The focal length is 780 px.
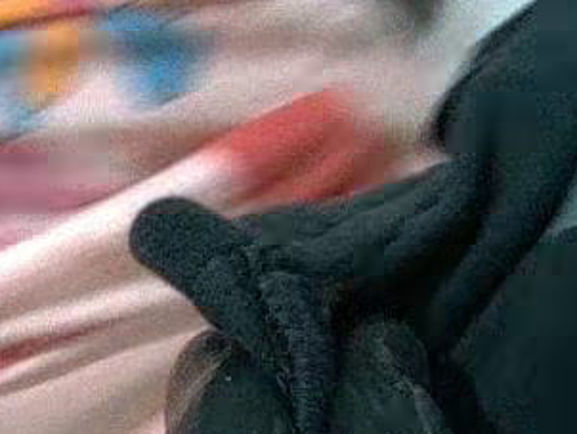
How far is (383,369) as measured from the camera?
0.072 metres

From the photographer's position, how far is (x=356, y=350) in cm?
7.6

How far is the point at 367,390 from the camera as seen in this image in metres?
0.069

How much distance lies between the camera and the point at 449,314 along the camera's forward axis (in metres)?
0.098

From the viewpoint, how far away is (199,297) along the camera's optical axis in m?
0.078

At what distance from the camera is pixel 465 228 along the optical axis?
0.099 meters

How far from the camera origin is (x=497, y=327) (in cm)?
9.7

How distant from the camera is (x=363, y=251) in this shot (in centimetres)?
9.0

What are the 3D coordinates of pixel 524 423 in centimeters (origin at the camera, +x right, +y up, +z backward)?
(2.7, -2.4, -9.0)

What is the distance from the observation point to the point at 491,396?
3.65 inches

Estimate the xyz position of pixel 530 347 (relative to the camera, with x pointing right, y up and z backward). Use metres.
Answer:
(0.028, -0.015, -0.093)

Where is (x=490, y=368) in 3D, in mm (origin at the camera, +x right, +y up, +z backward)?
(24, -18, -95)
